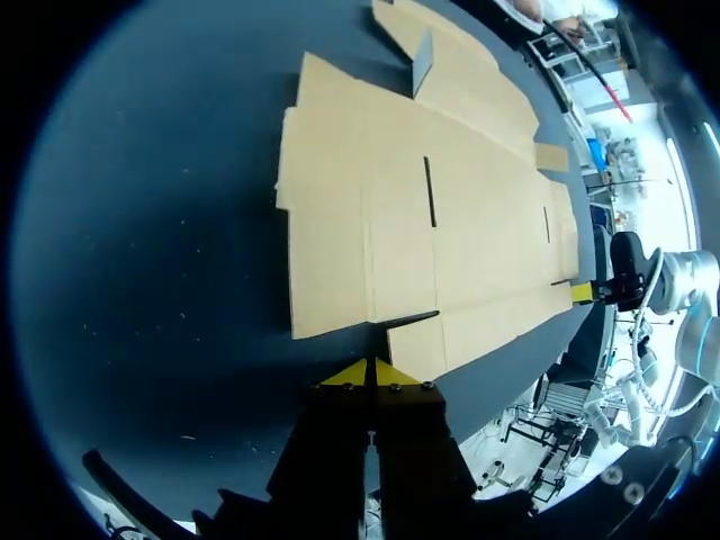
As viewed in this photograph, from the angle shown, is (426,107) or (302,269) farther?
(426,107)

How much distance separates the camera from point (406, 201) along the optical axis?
0.389 feet

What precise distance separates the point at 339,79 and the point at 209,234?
0.108m

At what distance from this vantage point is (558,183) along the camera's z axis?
0.840 feet

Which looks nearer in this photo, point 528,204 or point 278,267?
point 278,267

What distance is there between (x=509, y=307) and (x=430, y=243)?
0.098 m

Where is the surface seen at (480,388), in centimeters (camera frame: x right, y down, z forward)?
(8.6, 8.6, 15.5)

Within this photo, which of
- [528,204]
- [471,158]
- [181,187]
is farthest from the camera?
[528,204]

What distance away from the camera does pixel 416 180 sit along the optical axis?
0.122 m

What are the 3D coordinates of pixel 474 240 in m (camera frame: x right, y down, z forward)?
(0.069, -0.025, 0.145)

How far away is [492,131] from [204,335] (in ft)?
0.828

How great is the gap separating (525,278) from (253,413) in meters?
0.225

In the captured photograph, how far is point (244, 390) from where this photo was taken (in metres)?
0.083

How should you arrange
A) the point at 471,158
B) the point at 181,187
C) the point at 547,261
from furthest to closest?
1. the point at 547,261
2. the point at 471,158
3. the point at 181,187

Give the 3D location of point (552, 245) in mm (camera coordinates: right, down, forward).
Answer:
(222, -39, 224)

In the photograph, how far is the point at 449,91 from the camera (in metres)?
0.134

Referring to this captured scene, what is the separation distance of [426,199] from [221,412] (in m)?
0.150

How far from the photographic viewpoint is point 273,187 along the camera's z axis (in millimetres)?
89

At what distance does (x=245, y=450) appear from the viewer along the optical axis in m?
0.080

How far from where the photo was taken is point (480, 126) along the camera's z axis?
0.511ft

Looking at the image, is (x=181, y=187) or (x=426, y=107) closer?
(x=181, y=187)

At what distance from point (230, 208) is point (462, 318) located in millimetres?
139

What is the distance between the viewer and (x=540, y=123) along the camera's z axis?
0.261 meters
